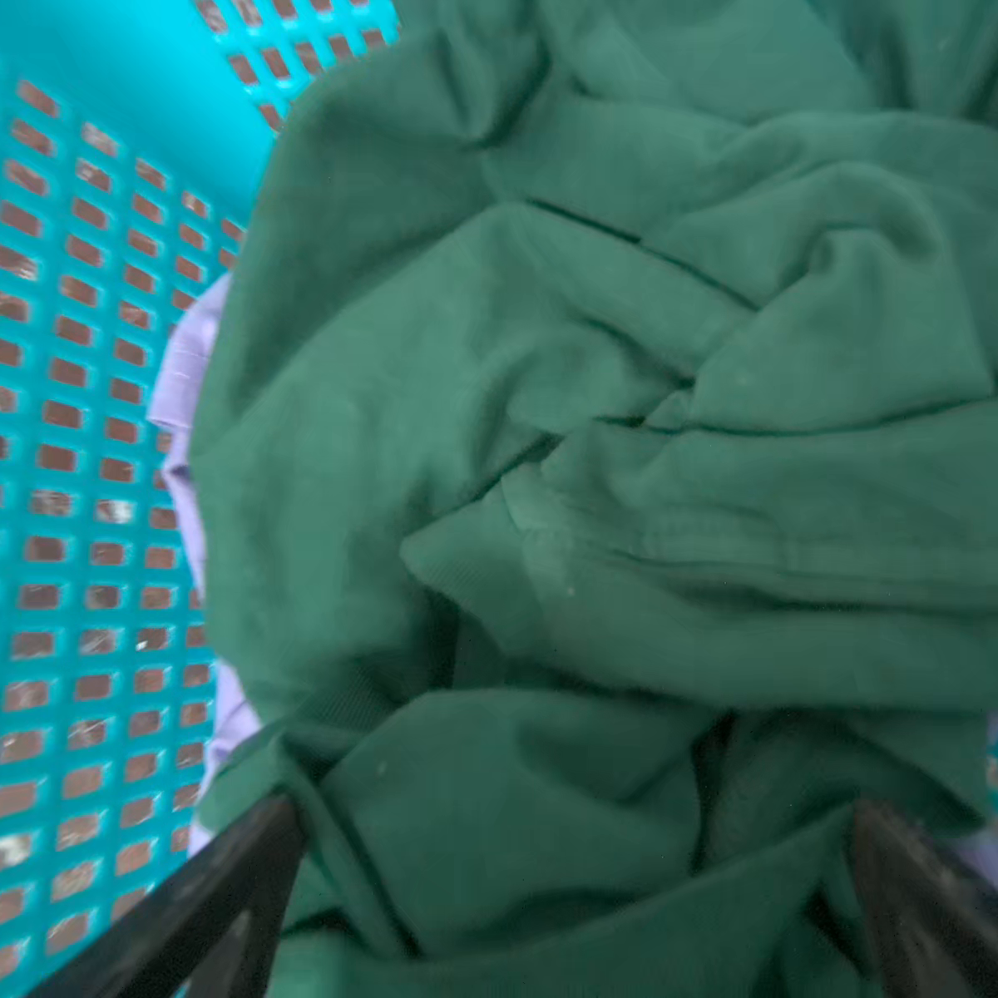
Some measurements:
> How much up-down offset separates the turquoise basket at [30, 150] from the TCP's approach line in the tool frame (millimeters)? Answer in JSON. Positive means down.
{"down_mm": -98}
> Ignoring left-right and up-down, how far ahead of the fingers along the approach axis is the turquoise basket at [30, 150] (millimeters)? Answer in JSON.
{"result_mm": 102}
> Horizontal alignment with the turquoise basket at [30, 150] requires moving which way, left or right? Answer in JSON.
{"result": "left"}
